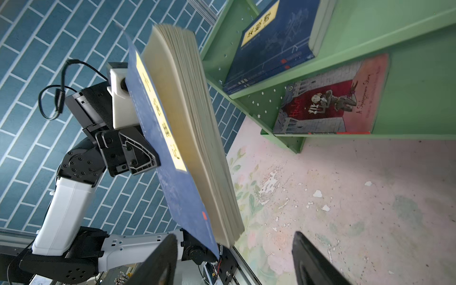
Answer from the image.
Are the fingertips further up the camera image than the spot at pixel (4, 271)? yes
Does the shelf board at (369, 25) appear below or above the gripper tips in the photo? above
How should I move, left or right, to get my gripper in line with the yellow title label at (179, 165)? left
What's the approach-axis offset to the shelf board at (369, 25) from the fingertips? 10.9 centimeters
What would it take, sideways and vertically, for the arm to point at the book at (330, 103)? right: 19.1 centimeters / up: 2.2 centimeters
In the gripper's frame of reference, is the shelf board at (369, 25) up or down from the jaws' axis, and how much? up: 11.5 centimeters
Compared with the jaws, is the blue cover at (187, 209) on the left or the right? left
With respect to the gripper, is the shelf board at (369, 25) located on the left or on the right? right
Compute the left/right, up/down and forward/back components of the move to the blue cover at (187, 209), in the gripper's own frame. left: 4.2 centimeters / down: 3.5 centimeters / forward: 5.7 centimeters
